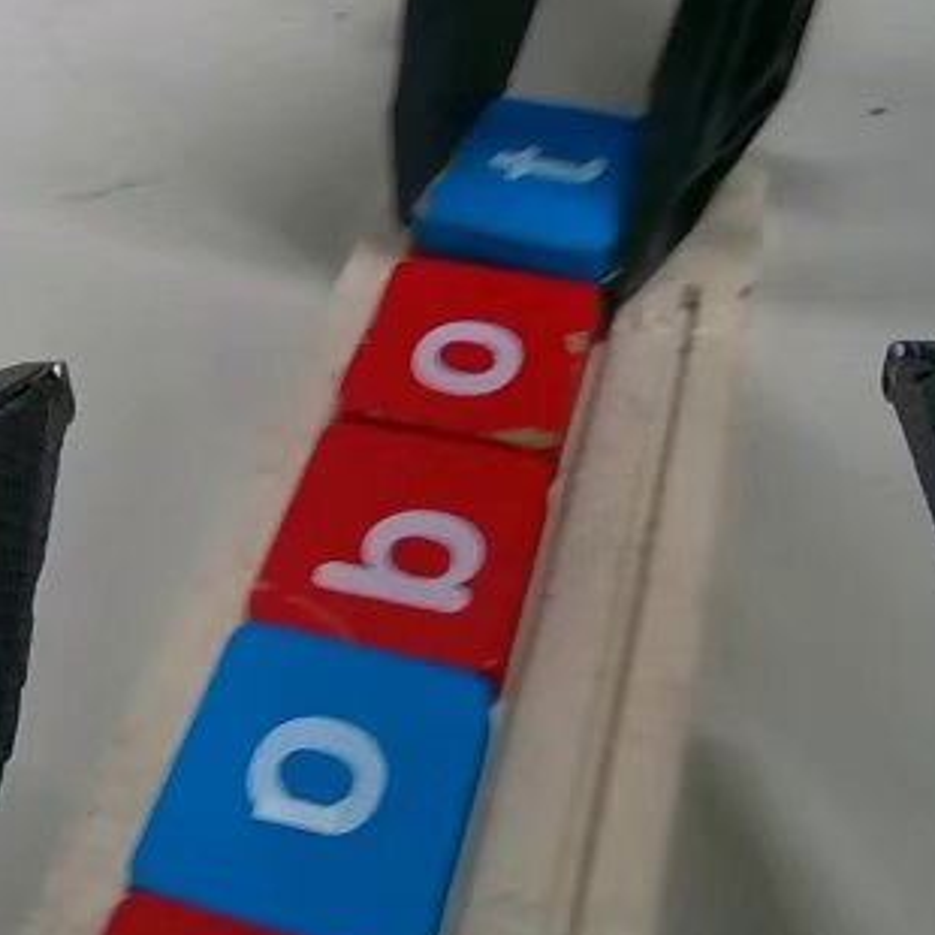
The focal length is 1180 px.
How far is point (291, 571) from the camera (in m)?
0.14
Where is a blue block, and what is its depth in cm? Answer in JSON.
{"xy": [312, 809], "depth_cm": 11.5}
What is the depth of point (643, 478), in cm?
14.7
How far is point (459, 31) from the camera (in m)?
0.18
